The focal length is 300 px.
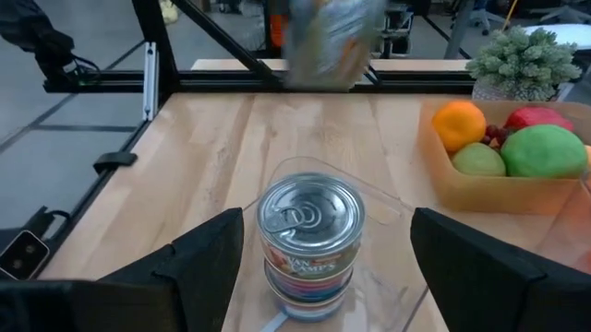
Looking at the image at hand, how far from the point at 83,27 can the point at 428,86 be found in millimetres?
4313

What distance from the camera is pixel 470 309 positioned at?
0.07m

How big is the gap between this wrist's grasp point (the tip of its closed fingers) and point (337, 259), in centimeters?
10.6

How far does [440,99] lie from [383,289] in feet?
1.46

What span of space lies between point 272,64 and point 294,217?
1.967 feet

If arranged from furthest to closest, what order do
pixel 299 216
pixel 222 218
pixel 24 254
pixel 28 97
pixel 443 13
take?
pixel 443 13
pixel 28 97
pixel 24 254
pixel 299 216
pixel 222 218

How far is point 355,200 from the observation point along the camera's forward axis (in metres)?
0.23

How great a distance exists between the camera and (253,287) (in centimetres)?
30.9

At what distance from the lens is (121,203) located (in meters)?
0.40

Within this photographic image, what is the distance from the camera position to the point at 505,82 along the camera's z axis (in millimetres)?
492

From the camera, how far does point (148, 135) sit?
0.52 m

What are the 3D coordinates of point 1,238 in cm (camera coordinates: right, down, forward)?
(-29.6, 7.0, 29.8)

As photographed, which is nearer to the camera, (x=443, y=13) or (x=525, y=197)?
(x=525, y=197)

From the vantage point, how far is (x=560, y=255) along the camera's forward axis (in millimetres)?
329

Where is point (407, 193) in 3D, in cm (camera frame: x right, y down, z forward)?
(15.1, 3.4, 40.8)

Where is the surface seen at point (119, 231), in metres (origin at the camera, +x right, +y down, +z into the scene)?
(-0.217, 0.078, 0.364)

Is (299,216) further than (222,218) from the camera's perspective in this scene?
Yes

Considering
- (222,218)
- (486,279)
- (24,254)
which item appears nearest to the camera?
(486,279)

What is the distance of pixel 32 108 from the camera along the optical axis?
227.7cm

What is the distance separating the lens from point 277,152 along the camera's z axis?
48.1 centimetres

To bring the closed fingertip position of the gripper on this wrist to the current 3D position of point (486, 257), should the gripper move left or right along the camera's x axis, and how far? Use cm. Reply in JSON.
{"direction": "right", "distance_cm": 3.3}

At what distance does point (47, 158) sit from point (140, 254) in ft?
6.55

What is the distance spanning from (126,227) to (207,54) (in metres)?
2.81

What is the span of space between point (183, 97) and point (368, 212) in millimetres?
462

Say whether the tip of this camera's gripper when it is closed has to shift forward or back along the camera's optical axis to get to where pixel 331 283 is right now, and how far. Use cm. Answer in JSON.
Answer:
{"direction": "forward", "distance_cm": 11.5}

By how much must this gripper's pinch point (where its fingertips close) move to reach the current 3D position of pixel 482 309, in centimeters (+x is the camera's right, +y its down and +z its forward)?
(3.3, 1.5, -3.9)

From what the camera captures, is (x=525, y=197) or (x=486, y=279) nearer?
(x=486, y=279)
